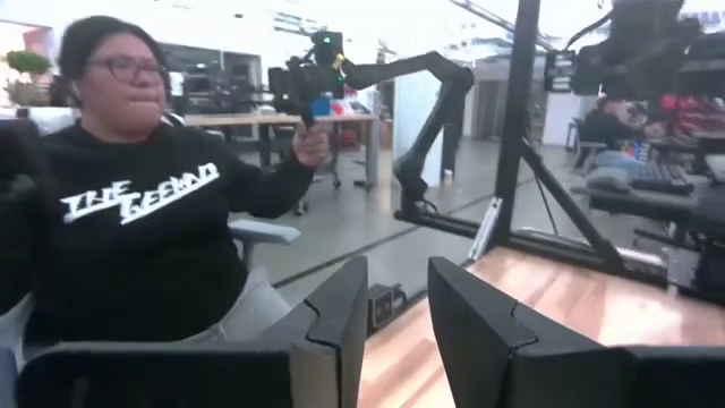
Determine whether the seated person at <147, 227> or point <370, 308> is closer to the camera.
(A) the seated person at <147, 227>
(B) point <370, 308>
B

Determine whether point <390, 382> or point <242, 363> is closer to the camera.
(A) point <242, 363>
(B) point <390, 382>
A

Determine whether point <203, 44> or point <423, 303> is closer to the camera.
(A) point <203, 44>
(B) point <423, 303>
B

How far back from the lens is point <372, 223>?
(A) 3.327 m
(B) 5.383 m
A

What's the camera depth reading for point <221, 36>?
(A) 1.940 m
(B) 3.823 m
B

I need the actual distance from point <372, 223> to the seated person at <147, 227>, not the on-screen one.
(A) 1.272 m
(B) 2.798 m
B

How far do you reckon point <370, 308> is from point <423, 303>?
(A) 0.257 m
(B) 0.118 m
B

